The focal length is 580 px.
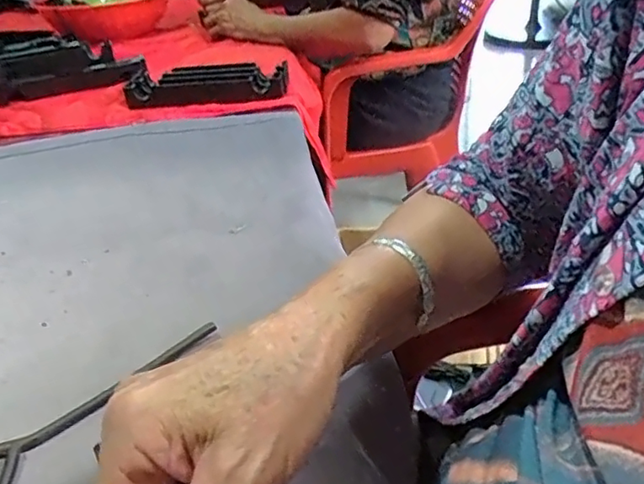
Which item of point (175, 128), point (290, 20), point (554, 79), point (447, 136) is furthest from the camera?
point (447, 136)

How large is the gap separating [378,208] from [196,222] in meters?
1.098

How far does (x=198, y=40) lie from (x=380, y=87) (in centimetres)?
34.2

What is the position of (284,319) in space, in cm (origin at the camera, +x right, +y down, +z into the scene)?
(-1.5, 3.1, 23.2)

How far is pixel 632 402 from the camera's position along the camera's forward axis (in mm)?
209

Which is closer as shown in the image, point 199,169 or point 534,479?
point 534,479

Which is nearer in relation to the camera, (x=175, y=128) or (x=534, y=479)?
(x=534, y=479)

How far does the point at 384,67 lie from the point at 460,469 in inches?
29.74

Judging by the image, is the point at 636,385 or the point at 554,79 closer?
the point at 636,385

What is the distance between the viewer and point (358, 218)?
5.043 feet

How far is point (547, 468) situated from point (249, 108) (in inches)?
21.50

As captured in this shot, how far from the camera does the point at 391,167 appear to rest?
43.92 inches

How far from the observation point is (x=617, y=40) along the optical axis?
0.242 m

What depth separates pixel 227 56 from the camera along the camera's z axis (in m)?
0.934

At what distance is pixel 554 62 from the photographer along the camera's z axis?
29.0cm

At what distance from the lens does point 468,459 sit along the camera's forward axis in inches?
12.20

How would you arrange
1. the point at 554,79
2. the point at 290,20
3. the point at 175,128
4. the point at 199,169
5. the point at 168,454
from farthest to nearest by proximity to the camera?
the point at 290,20 → the point at 175,128 → the point at 199,169 → the point at 554,79 → the point at 168,454

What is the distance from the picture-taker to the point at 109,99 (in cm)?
74.8

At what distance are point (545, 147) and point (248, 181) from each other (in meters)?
0.296

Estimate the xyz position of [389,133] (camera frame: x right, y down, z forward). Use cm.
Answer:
(12.0, -19.4, 105.0)

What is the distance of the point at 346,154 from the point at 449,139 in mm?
271

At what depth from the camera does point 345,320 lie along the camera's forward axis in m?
0.238

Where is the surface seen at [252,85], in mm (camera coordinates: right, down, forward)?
(-88, -195, 728)
